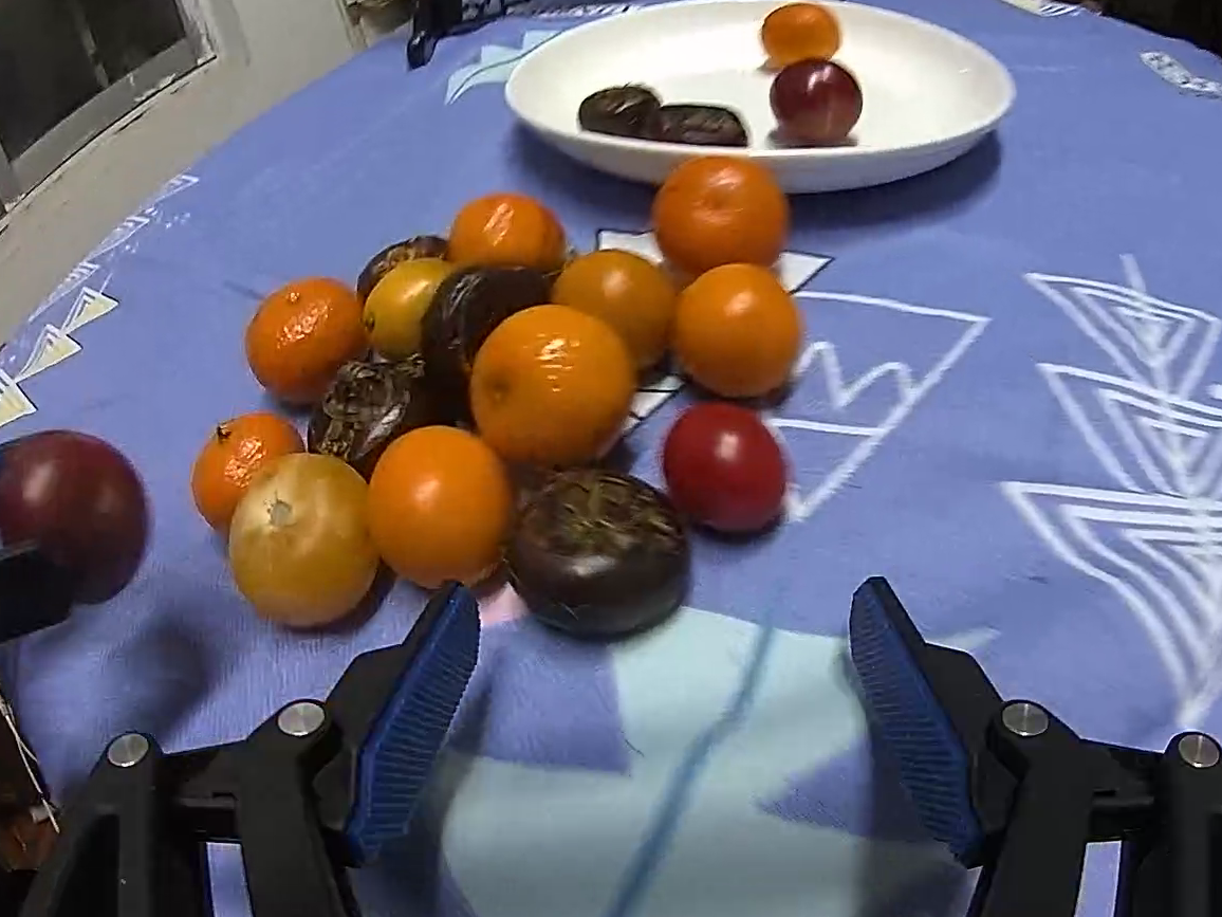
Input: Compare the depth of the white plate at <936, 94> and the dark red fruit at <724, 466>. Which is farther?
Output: The white plate.
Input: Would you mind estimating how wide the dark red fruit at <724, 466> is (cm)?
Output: Approx. 2.8 cm.
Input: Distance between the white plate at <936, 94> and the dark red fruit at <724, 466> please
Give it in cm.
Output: Approx. 27.4 cm.
